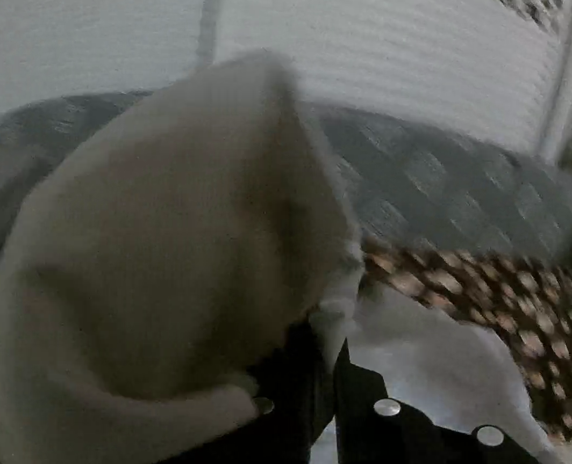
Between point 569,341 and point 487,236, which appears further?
point 487,236

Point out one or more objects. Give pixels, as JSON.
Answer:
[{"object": "white garment", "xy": [173, 252]}]

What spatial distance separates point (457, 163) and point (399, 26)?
390 millimetres

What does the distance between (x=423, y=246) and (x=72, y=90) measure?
1.006 metres

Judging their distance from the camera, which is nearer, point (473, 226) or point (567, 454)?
point (567, 454)

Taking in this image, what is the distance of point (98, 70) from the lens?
726mm

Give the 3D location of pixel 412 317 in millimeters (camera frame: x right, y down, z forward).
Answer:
(156, 105, 380)

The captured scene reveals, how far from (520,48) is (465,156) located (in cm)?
46.8

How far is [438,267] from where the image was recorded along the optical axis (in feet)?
1.896

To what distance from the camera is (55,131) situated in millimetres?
573

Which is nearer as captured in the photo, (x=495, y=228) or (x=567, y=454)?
(x=567, y=454)

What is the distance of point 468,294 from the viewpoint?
1.706ft

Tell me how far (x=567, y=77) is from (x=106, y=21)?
52.52 inches

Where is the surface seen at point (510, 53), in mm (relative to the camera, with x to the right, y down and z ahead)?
(595, -518, 664)

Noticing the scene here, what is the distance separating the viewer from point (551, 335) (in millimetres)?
427

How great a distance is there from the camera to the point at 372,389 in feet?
0.266

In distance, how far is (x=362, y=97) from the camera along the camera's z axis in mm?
773

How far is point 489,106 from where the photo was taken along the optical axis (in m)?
0.751
